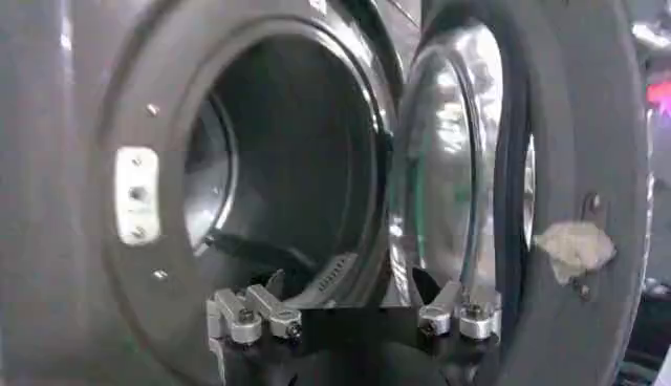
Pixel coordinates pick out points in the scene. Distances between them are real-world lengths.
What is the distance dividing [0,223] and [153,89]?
0.509ft

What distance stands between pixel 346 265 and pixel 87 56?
52.0 centimetres

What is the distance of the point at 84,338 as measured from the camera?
0.926 feet

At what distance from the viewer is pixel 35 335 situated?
261 mm

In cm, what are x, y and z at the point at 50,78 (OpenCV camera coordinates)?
(-21.5, -9.0, 25.9)

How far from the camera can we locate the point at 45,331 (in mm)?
266

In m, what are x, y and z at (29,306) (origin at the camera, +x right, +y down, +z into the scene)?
(-0.231, 0.082, 0.259)

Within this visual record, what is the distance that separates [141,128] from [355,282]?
1.571ft

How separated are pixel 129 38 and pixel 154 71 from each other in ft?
0.106

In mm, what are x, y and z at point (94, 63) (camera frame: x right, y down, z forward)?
(-194, -108, 275)

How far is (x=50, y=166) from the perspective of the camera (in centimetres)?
26.5

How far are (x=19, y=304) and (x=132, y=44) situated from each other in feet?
0.732

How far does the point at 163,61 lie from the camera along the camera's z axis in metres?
0.319

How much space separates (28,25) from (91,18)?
40 millimetres

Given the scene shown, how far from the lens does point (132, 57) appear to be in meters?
0.298

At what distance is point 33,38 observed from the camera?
25.1 centimetres

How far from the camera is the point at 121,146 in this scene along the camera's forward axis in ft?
0.988

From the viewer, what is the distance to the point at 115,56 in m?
0.287
